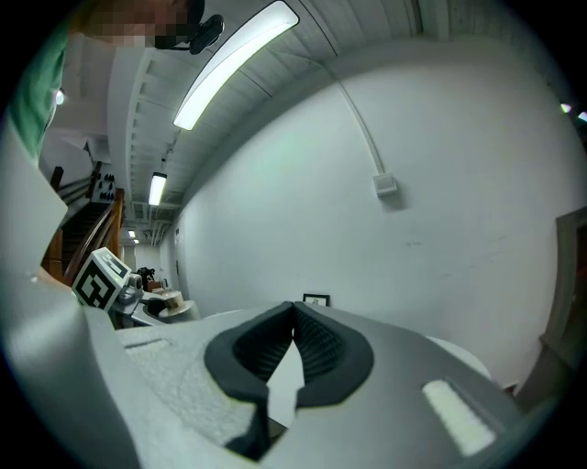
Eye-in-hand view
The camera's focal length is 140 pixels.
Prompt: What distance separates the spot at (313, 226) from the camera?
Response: The camera is 723 millimetres from the spot at (313, 226).

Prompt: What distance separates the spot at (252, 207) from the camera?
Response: The camera is 1008 millimetres from the spot at (252, 207).

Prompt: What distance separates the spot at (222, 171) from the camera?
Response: The camera is 1345 millimetres from the spot at (222, 171).

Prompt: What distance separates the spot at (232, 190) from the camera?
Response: The camera is 1190 millimetres from the spot at (232, 190).

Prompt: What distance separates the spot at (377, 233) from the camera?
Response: The camera is 547 millimetres from the spot at (377, 233).

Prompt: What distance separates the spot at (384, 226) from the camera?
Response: The camera is 530 millimetres from the spot at (384, 226).

